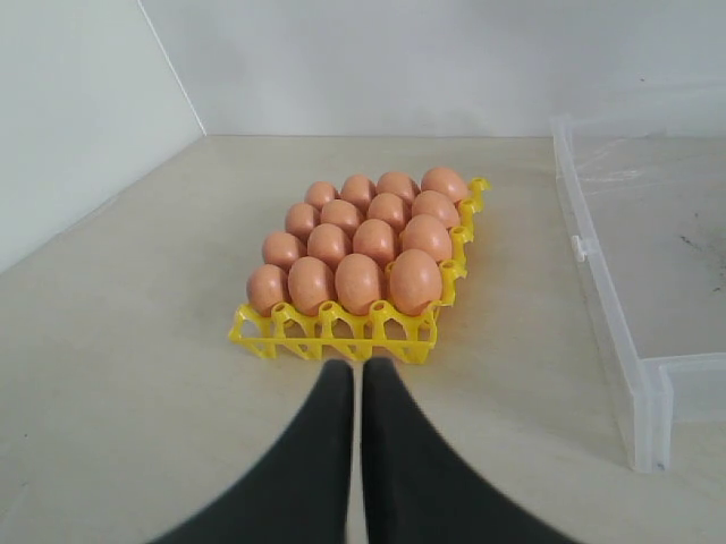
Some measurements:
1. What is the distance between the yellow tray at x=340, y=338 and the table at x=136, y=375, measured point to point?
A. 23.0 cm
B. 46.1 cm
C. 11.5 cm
A
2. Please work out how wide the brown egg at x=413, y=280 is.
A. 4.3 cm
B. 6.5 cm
A
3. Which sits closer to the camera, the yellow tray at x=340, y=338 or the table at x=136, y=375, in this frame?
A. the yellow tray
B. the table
A
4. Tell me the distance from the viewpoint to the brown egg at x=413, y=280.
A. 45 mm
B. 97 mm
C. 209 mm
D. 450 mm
D
